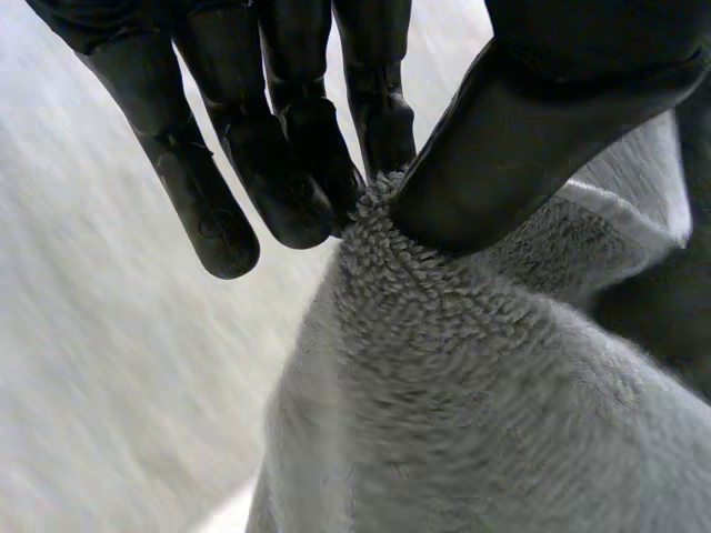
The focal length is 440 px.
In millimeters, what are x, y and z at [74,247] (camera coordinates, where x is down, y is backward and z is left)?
(-29, -532, 346)

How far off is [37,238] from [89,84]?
23.2cm

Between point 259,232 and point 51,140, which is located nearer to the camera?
point 51,140

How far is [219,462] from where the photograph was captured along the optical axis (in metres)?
0.59

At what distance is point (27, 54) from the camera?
1.791 feet

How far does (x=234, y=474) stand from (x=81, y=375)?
240mm

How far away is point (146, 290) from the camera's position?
1.896ft

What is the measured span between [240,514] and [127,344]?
0.26 meters

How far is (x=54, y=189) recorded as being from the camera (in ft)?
1.74

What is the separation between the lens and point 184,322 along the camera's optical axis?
602 millimetres

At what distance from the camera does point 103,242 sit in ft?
1.82

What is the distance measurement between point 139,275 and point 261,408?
258mm

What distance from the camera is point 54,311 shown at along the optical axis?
50.2 centimetres

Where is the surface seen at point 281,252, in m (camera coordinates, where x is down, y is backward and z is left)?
(-0.030, -0.744, 0.128)

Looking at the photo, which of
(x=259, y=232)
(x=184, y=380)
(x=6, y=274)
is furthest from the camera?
(x=259, y=232)

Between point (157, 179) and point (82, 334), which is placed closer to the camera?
point (82, 334)

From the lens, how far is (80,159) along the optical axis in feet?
1.84

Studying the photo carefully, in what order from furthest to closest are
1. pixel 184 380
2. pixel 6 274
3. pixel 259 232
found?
pixel 259 232 > pixel 184 380 > pixel 6 274

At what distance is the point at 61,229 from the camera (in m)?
0.53

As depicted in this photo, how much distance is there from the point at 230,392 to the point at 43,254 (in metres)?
0.29

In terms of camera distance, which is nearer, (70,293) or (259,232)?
(70,293)

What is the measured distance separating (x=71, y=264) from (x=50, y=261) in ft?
0.07

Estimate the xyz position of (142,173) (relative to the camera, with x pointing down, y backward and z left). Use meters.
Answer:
(-0.136, -0.612, 0.302)
